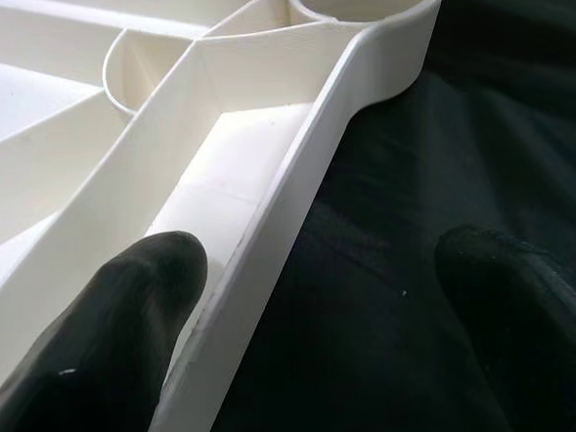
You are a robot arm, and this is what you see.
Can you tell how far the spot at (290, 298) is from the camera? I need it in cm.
About 12.0 cm
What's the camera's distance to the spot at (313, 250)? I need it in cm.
About 12.8 cm
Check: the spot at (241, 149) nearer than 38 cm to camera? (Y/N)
Y
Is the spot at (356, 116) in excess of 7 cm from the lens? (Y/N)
Y
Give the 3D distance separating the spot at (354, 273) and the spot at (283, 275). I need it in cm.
About 2.2 cm
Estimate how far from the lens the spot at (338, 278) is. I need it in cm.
About 12.1 cm
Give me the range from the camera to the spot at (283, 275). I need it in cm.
About 12.4 cm
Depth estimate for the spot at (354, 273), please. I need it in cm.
About 12.2 cm
